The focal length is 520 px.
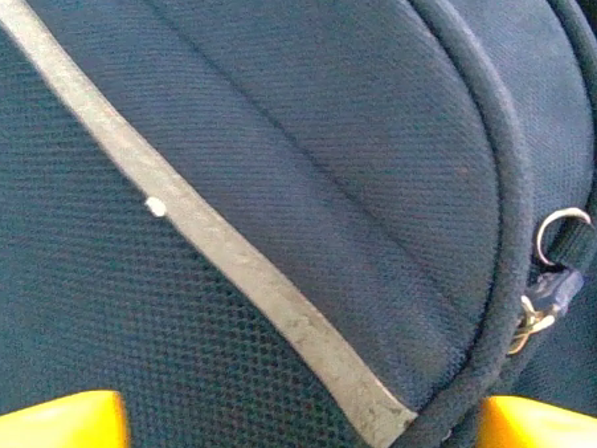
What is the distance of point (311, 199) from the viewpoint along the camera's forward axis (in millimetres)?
95

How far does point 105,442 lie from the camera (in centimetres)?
8.5

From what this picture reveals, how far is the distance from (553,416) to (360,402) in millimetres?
31

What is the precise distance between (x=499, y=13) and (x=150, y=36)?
75 mm

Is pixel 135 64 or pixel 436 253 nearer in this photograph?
pixel 436 253

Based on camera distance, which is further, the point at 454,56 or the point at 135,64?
the point at 135,64

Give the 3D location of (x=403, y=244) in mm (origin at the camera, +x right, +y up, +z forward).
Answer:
(18, -4, 90)

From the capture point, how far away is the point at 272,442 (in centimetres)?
9.7

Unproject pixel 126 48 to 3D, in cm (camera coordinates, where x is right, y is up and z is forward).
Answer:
(-3.7, 3.8, 11.2)

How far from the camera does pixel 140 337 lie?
10.9 centimetres

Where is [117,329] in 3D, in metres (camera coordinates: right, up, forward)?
(-0.039, -0.023, 0.111)

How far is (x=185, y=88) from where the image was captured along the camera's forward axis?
0.106 metres

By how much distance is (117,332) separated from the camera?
11.1 centimetres

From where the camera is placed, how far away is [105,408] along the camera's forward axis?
85 millimetres

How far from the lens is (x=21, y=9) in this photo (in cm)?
12.5

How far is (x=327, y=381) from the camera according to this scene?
92 mm

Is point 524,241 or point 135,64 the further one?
point 135,64

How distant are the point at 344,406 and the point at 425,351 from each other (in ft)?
0.057

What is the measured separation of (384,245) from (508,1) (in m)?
0.065

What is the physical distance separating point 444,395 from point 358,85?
0.055 meters

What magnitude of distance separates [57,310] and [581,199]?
0.393 feet
